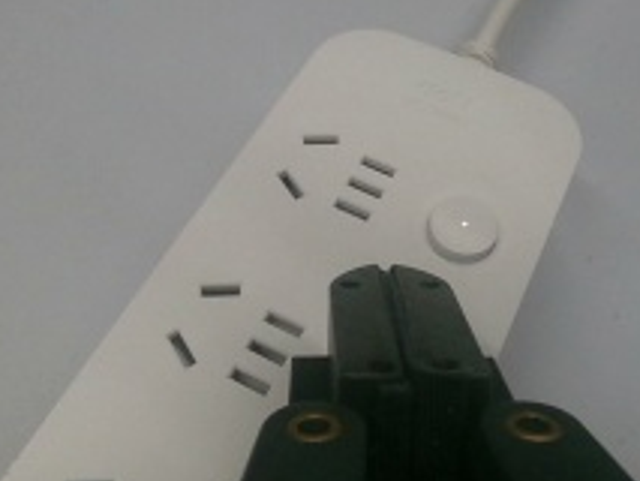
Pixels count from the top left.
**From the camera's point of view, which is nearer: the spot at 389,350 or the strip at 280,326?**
The spot at 389,350

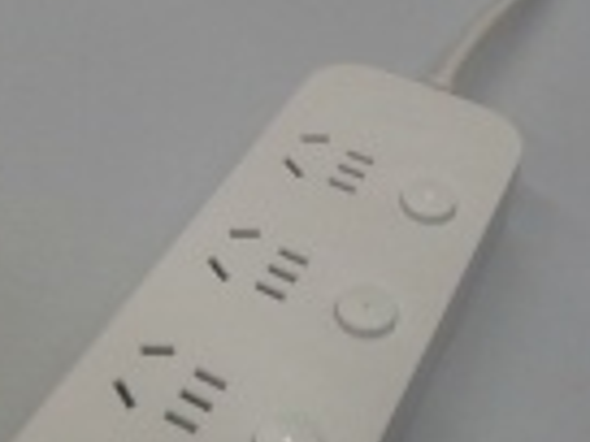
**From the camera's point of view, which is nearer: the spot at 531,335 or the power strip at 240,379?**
The power strip at 240,379

